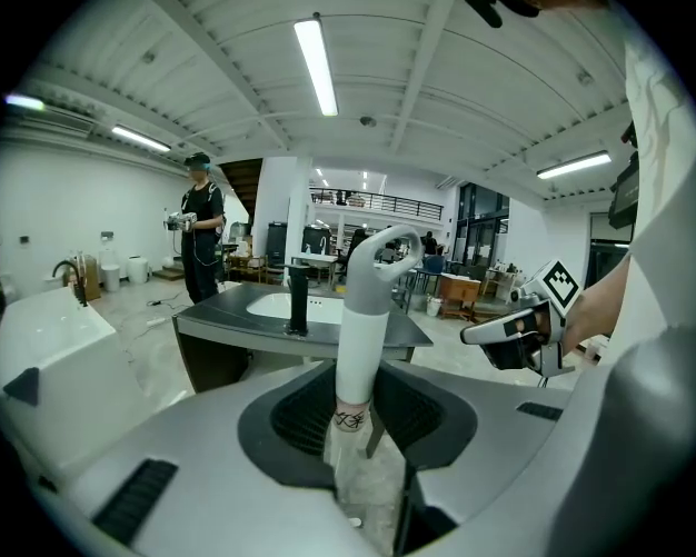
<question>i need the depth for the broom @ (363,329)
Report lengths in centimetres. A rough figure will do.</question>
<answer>8</answer>
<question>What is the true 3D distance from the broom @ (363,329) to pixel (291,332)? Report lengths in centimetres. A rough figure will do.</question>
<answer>41</answer>
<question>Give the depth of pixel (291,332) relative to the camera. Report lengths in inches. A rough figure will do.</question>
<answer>17</answer>
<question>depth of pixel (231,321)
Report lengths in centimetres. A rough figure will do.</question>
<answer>44</answer>
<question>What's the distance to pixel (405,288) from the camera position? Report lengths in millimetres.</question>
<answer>3096</answer>
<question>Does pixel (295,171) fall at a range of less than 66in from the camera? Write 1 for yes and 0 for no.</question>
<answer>0</answer>
